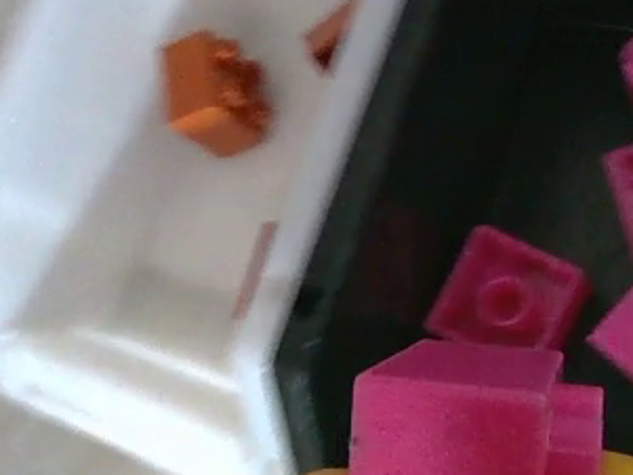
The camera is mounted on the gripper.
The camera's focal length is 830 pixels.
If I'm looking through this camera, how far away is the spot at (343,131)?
The camera sees the spot at (343,131) at a depth of 0.192 meters.
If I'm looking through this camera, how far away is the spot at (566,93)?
The camera sees the spot at (566,93) at a depth of 0.247 meters.
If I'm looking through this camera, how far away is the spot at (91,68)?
The camera sees the spot at (91,68) at a depth of 0.269 meters.
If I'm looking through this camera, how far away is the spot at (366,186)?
The camera sees the spot at (366,186) at a depth of 0.185 meters.
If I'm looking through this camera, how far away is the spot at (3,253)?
The camera sees the spot at (3,253) at a depth of 0.263 meters.
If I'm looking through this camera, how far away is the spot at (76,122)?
The camera sees the spot at (76,122) at a depth of 0.271 meters.
